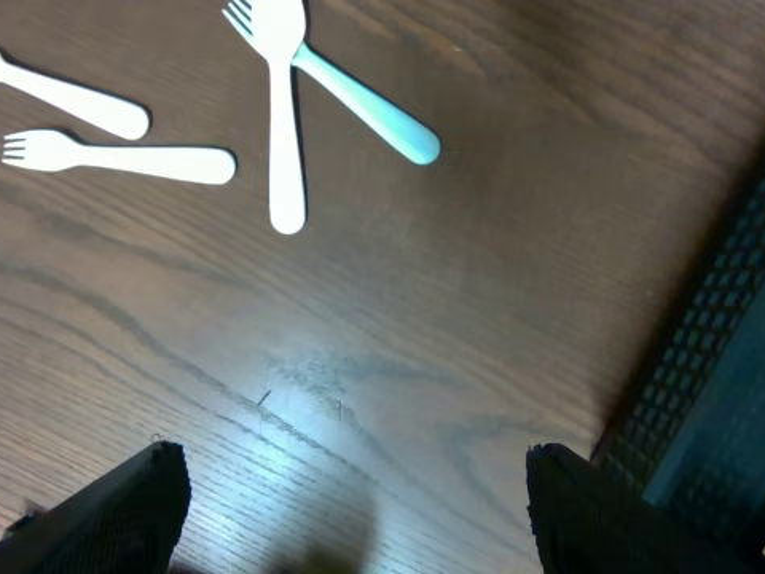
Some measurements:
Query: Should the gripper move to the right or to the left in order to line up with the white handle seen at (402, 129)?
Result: Right
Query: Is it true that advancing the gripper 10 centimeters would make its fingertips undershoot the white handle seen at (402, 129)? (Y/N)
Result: Y
